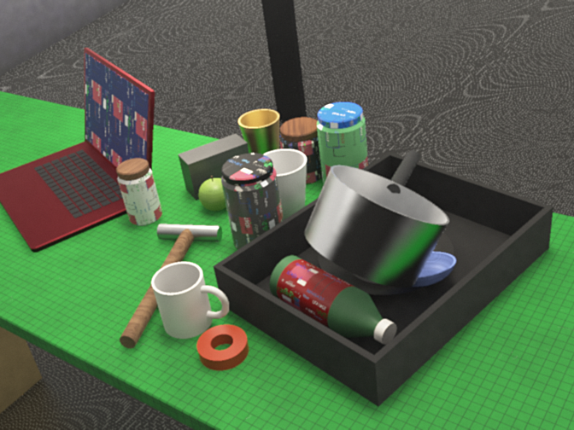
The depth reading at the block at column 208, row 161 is 1286 mm.
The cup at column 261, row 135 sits 1327 mm from the camera.
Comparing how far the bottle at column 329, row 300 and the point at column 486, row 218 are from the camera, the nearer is the bottle at column 329, row 300.
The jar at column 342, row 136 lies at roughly 1195 mm from the camera.
